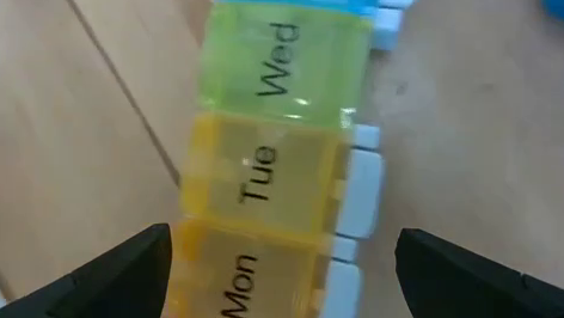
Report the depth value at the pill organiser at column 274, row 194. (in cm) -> 10.3 cm
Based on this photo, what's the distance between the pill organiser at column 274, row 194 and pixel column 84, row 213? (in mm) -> 86 mm
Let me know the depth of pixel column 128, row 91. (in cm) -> 14.2 cm
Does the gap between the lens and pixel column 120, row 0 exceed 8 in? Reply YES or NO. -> NO
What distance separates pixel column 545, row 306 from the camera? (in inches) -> 2.6 in
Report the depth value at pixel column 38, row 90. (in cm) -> 14.8 cm
